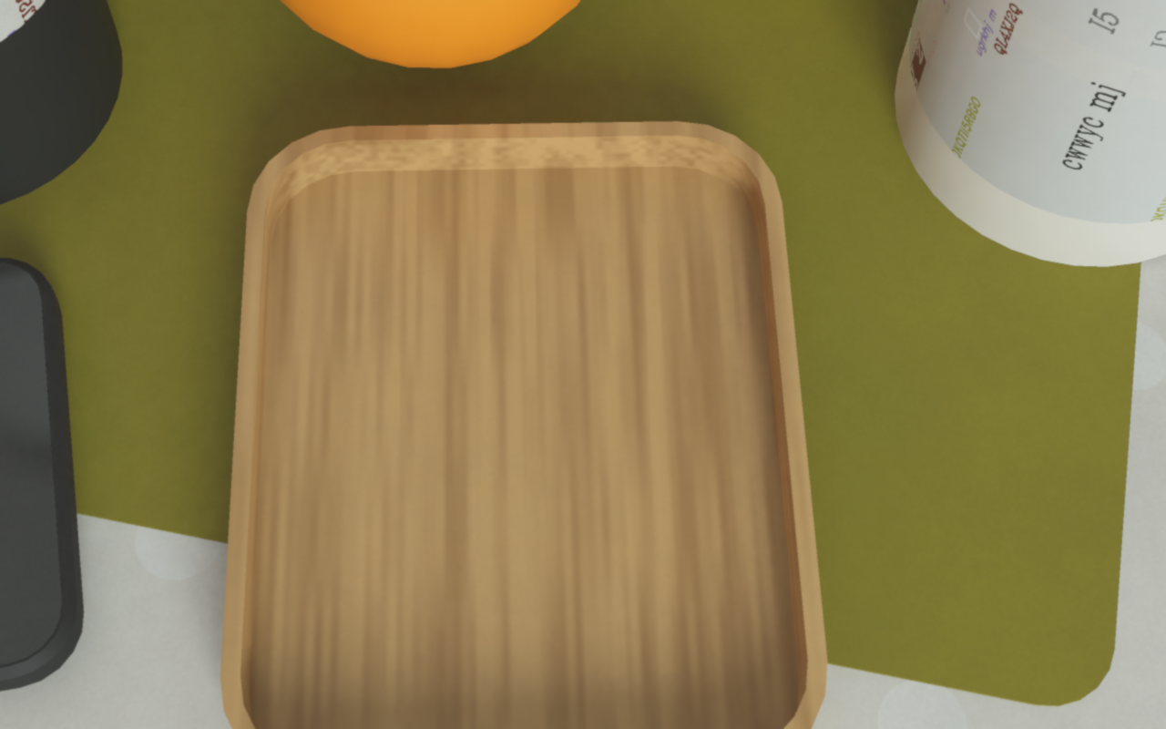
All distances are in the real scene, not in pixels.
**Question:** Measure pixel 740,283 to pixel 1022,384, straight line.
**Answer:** 0.052 metres or so.

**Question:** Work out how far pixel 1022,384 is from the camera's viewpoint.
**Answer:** I'd estimate 0.312 metres.

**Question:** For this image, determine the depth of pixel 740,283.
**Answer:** That's 0.316 metres.

